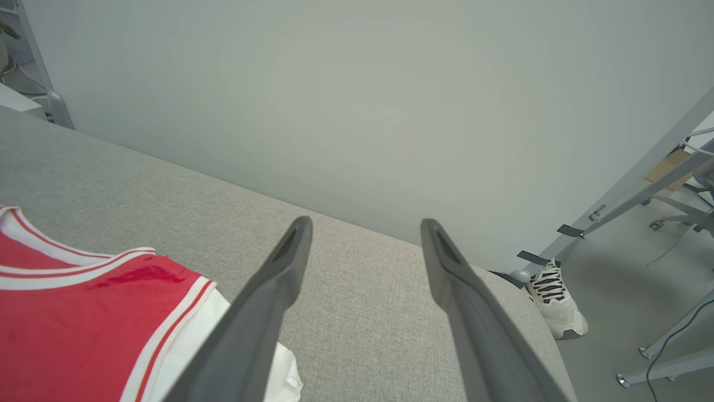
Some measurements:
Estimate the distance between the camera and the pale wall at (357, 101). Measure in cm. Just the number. 46.2
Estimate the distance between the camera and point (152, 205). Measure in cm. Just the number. 31.1
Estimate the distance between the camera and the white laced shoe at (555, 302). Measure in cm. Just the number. 66.6
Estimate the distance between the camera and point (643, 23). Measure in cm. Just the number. 31.4
